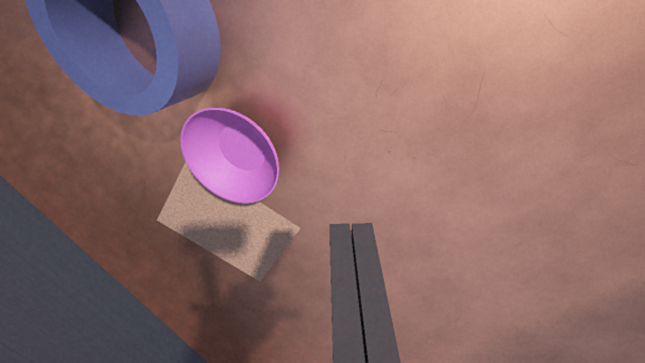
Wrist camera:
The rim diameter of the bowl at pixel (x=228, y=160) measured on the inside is 9 centimeters.
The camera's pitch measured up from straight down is 35°.
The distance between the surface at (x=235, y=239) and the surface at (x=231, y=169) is 9 centimeters.
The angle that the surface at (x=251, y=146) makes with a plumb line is 90°.
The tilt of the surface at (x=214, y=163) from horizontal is 42°.
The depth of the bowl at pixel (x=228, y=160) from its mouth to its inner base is 2 centimeters.
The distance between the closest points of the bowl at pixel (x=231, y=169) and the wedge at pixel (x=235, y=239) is 2 centimeters.
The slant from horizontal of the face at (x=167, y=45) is 0°.
